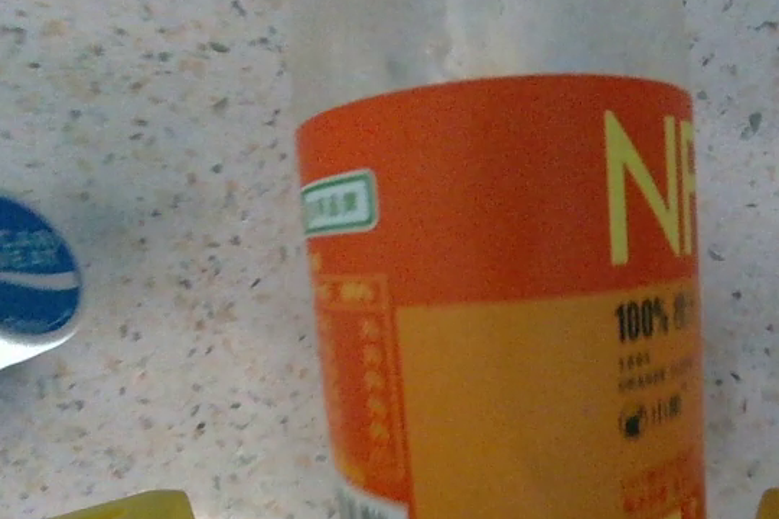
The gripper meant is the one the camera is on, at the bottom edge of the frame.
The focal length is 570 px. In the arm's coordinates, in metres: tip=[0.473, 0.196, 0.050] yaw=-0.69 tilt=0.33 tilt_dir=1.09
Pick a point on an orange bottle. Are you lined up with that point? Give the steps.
Orange bottle: pixel (505, 346)
Spot straight below the gripper: (472, 516)
Gap right in the picture ≈ 0.006 m
Gap up in the picture ≈ 0.034 m
Picture right, in the arm's axes = (cos(yaw), sin(yaw)) = (cos(-0.69), sin(-0.69)) = (0.771, -0.637)
Picture up, in the arm's axes = (-sin(yaw), cos(yaw)) = (0.637, 0.771)
Move = gap right × picture right + gap up × picture up = 0.006 × (0.771, -0.637) + 0.034 × (0.637, 0.771) = (0.026, 0.022) m
Target = tip + move = (0.473, 0.196) + (0.026, 0.022) = (0.499, 0.218) m
Distance to move = √(0.026² + 0.022²) = 0.034 m
Lined up (within 0.02 m)? 0.034 ≥ 0.02, so no
